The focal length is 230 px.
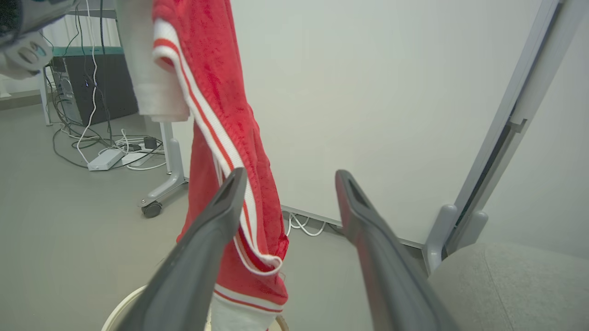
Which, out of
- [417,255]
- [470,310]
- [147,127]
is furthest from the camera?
[147,127]

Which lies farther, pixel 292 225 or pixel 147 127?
pixel 147 127

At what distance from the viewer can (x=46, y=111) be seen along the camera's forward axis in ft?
4.566

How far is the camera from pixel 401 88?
0.553 meters

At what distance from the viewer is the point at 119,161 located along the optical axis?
3.809ft

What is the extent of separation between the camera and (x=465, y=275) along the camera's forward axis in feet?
1.105

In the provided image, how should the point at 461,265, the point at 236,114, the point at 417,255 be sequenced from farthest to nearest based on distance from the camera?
the point at 417,255 > the point at 461,265 > the point at 236,114

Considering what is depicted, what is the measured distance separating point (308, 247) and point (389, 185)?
33.5 centimetres

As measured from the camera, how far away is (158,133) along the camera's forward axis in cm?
152.3

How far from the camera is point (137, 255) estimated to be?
67.1cm

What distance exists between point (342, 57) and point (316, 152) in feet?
0.902

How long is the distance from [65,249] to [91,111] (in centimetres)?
113.0

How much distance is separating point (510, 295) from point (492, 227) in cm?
44.6

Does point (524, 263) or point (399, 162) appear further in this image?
point (399, 162)

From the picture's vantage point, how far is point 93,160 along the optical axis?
43.49 inches

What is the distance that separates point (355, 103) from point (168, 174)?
3.090ft

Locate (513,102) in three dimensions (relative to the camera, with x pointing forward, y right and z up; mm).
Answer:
(487, 503, 139)

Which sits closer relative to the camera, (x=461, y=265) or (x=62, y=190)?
(x=461, y=265)

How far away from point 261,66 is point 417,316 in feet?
2.254

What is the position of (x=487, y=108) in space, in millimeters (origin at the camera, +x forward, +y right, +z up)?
(508, 454, 130)

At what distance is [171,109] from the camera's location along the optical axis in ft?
0.440

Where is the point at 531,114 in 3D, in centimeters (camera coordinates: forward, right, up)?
(48.3, 54.2, 11.2)

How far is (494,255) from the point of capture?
0.338 m
